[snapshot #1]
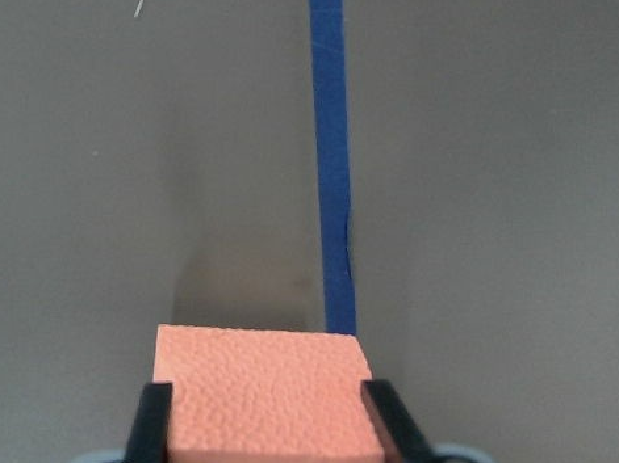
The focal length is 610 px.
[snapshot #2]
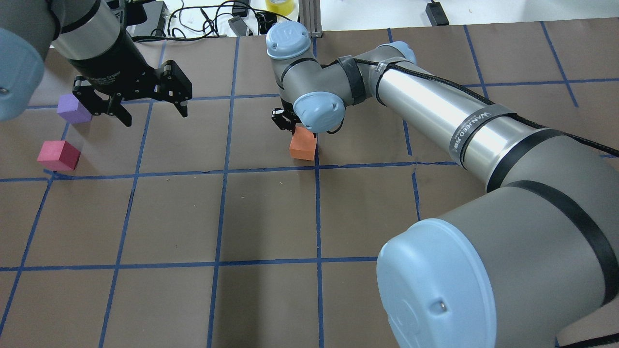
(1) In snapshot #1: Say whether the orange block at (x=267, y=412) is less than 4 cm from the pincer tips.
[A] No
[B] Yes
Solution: B
